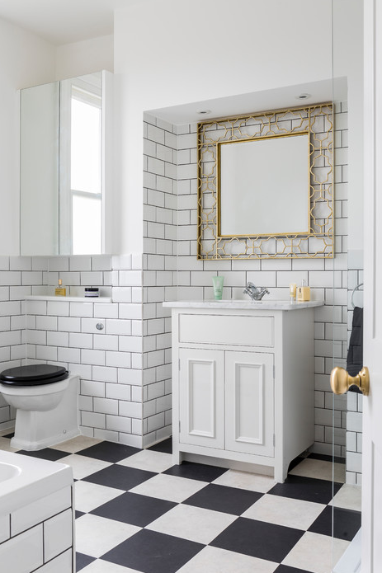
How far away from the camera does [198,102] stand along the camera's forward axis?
350cm

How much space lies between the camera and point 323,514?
2.67 m

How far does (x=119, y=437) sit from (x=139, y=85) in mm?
2356

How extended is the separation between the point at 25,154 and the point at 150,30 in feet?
4.06

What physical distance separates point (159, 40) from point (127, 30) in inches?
11.4

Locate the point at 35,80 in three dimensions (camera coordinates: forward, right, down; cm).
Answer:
(423, -118, -157)

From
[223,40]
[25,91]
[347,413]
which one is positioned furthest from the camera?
[25,91]

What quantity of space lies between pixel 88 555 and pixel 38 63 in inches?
138

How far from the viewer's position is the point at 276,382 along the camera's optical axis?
306 centimetres

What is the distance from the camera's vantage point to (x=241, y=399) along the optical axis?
10.4 ft

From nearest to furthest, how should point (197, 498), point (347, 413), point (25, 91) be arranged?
point (347, 413) → point (197, 498) → point (25, 91)

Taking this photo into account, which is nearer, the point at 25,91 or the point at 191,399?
the point at 191,399

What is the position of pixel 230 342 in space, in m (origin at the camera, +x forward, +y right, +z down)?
(3.19, 0.23, 0.32)

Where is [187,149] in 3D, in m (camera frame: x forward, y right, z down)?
(4.02, -0.02, -0.99)

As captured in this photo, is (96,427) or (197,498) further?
(96,427)

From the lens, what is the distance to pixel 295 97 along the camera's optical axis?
341 cm

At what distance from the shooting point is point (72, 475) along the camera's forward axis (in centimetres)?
148

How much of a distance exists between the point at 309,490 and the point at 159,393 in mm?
1281

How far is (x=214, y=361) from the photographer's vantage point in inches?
128

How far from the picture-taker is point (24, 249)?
4.08 meters

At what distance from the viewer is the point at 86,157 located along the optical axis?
3.79 m

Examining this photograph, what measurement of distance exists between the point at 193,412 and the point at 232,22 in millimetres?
2343
